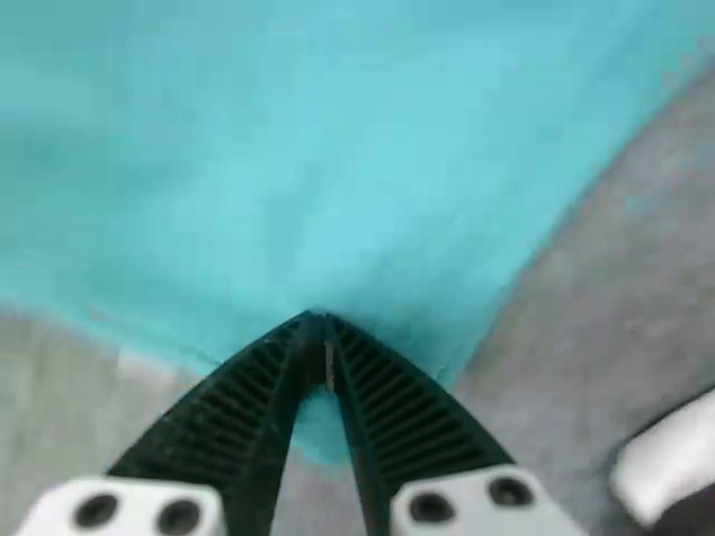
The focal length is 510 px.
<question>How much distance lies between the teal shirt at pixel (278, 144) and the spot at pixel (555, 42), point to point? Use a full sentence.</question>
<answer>The distance from the teal shirt at pixel (278, 144) to the spot at pixel (555, 42) is 71 millimetres.</answer>
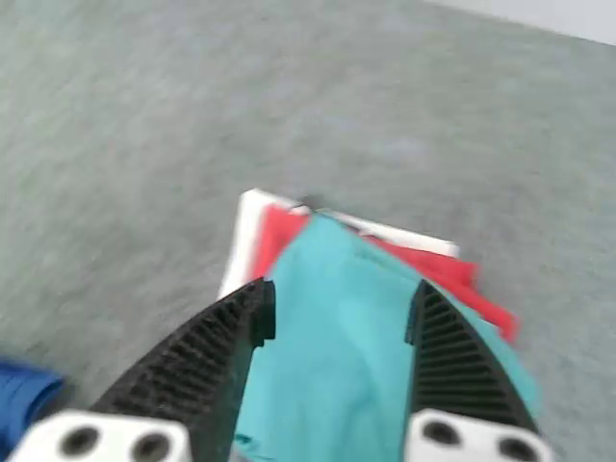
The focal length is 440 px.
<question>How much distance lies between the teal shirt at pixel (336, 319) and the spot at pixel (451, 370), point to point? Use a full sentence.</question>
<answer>The distance from the teal shirt at pixel (336, 319) to the spot at pixel (451, 370) is 166 millimetres.</answer>
